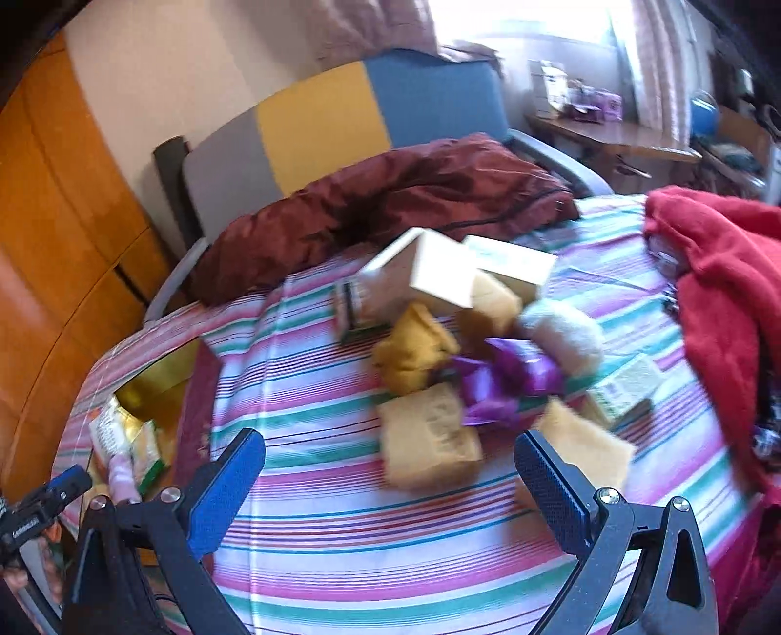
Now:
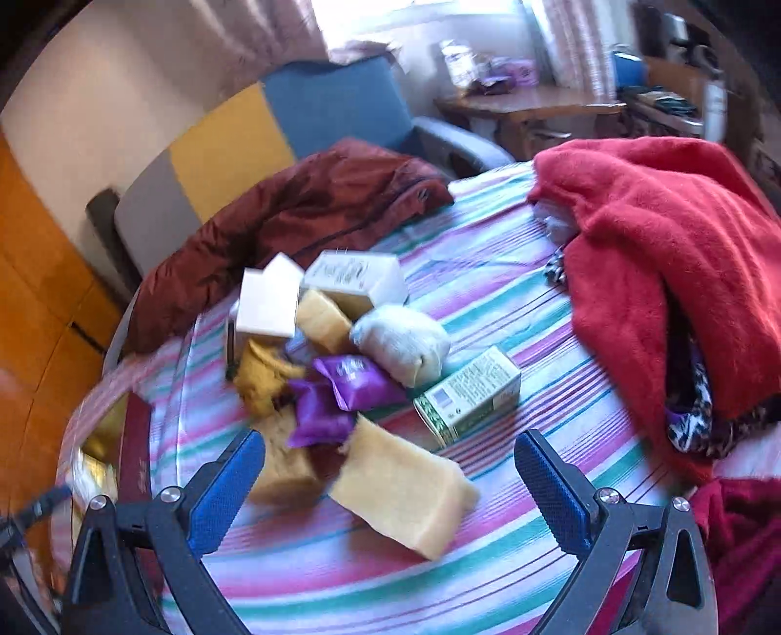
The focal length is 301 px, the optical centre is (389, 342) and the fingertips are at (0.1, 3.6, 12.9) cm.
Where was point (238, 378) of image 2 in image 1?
[390, 343]
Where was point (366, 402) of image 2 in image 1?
[548, 386]
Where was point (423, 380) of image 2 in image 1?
[590, 373]
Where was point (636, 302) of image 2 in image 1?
[737, 337]
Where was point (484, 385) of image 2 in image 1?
[642, 384]
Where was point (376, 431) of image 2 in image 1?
[568, 414]
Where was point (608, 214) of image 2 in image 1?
[720, 262]
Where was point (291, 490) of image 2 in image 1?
[451, 473]
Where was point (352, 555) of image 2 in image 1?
[508, 546]
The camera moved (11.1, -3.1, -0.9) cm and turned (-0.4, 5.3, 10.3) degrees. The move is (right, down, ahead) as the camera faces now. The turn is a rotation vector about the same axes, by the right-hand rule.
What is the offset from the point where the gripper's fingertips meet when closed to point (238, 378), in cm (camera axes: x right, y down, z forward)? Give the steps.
In image 1: (390, 343)
Lens distortion: too large to triangulate
Estimated depth ≈ 24.1 cm
Right of the camera ≈ -13.3 cm
Down from the camera ≈ 3.2 cm
From the fingertips = (right, down, depth) - fingertips = (-13.3, 3.2, 24.1) - (0.1, 3.6, 12.9) = (-13.4, -0.4, 11.2) cm
Between the fingers? no
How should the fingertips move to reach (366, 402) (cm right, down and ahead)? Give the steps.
In image 1: (548, 386)
Lens distortion: too large to triangulate
Estimated depth ≈ 20.6 cm
Right of the camera = (x - centre x) * depth / focal length = (366 - 389) * 20.6 / 301 = -1.6 cm
Down from the camera = (y - centre y) * depth / focal length = (402 - 342) * 20.6 / 301 = 4.1 cm
From the fingertips = (right, down, depth) - fingertips = (-1.6, 4.1, 20.6) - (0.1, 3.6, 12.9) = (-1.7, 0.5, 7.7) cm
Between the fingers? no
